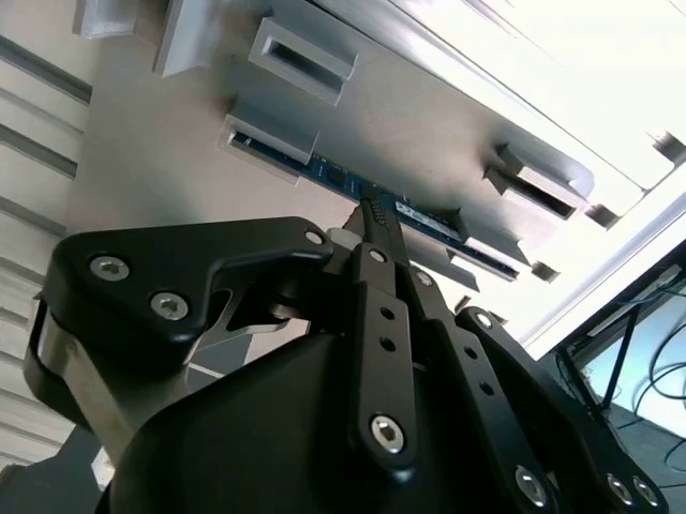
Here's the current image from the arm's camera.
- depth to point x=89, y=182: 20.2 centimetres
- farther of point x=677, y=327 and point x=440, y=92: point x=677, y=327
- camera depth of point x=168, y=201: 20.5 centimetres
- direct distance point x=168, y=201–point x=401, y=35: 12.9 centimetres
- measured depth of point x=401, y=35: 16.6 centimetres
